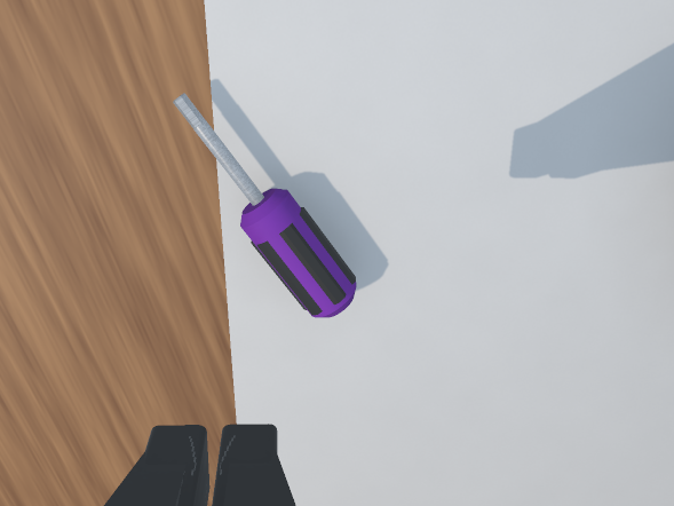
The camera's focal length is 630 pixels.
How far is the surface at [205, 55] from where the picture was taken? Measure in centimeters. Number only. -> 19.2
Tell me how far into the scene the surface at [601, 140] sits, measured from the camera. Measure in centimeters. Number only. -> 20.9
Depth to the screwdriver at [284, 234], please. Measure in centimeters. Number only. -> 19.2
